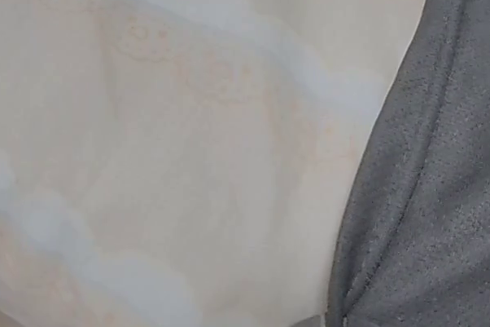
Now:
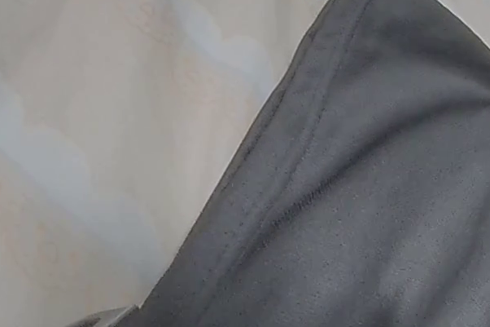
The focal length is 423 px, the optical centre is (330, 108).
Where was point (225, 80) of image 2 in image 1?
out of view
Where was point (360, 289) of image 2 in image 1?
out of view
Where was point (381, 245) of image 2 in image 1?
out of view
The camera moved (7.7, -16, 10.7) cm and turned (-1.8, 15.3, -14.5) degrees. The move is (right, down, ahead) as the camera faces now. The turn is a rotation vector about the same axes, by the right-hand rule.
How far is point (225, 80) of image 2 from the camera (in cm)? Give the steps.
In image 1: out of view, so can't triangulate
Depth by eye ~ 15.2 cm
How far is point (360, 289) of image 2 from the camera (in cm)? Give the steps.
In image 1: out of view, so can't triangulate
Depth by eye ~ 14.4 cm
